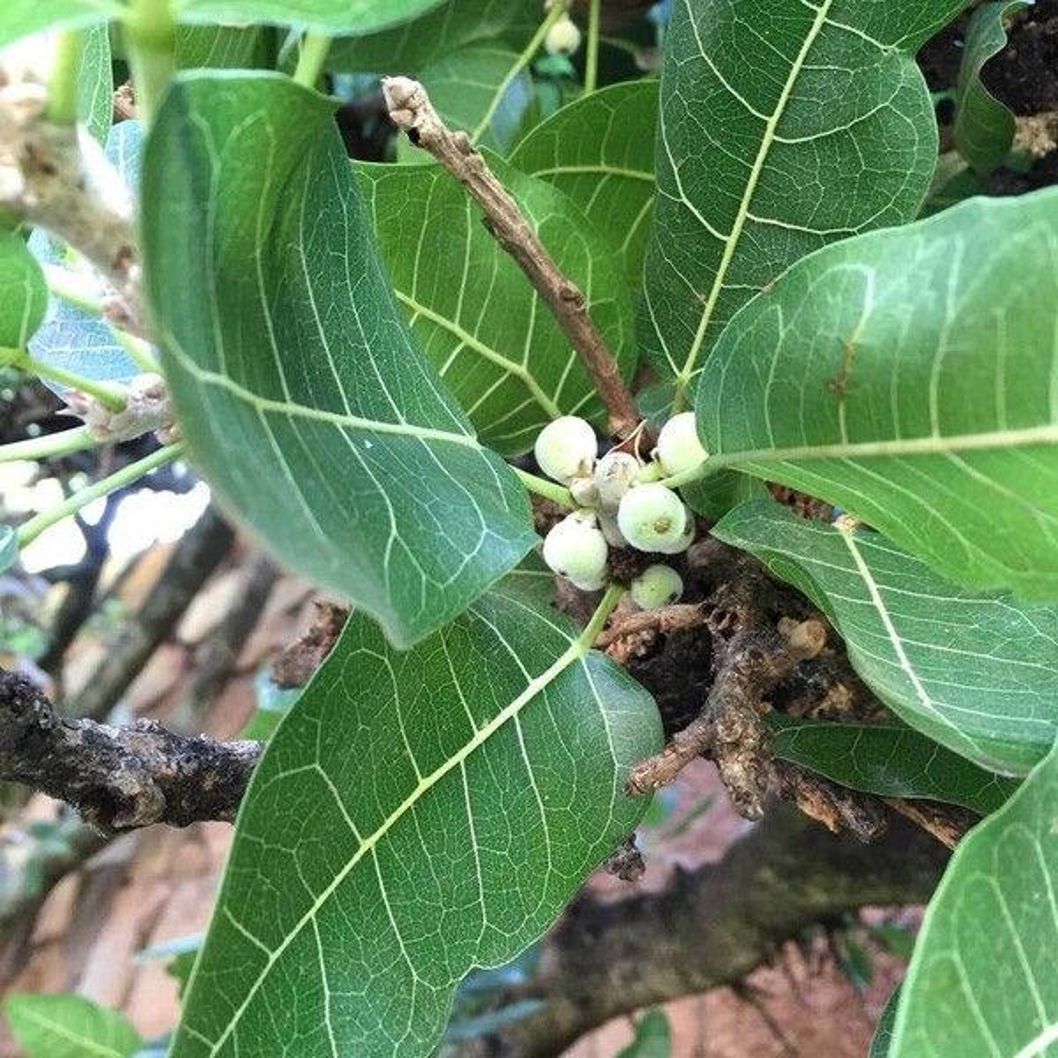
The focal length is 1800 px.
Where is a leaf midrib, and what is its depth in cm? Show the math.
Pixel: (401, 813)
Edges: (196, 1035), (595, 630)
Apparent size = √((595 - 196)² + (1035 - 630)²) = 569 px
True size ≈ 9.6 cm
Depth = focal length · true size / apparent size = 1800 · 9.6 / 569 = 30.4 cm
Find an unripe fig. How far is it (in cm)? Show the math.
Pixel: (653, 519)
Edges: (625, 498), (683, 538)
Apparent size = √((683 - 625)² + (538 - 498)²) = 70 px
True size ≈ 1.2 cm
Depth = focal length · true size / apparent size = 1800 · 1.2 / 70 = 30.9 cm
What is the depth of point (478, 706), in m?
0.293
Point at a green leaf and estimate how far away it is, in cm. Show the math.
Pixel: (312, 360)
Edges: (180, 80), (439, 625)
Apparent size = √((439 - 180)² + (625 - 80)²) = 603 px
True size ≈ 8.2 cm
Depth = focal length · true size / apparent size = 1800 · 8.2 / 603 = 24.5 cm
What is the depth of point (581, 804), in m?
0.297
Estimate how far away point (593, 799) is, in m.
0.298
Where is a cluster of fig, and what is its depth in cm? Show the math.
Pixel: (619, 505)
Edges: (581, 418), (644, 609)
Apparent size = √((644 - 581)² + (609 - 418)²) = 201 px
True size ≈ 3.5 cm
Depth = focal length · true size / apparent size = 1800 · 3.5 / 201 = 31.3 cm
